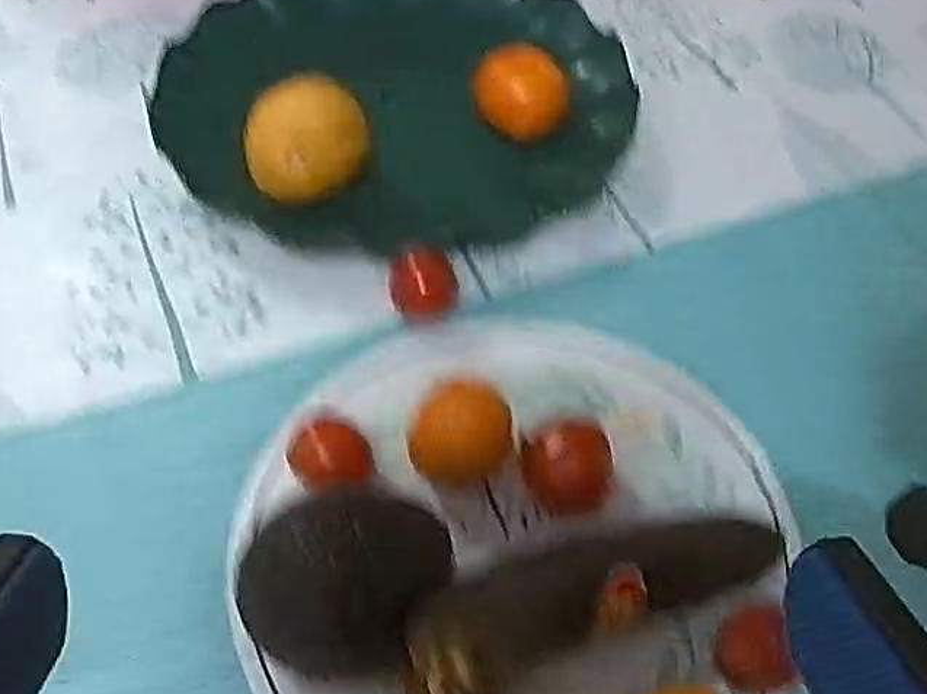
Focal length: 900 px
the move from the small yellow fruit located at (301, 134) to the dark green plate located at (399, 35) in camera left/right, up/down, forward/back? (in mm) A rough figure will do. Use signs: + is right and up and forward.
39, 78, 115

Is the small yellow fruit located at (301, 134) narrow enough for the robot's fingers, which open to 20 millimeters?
no

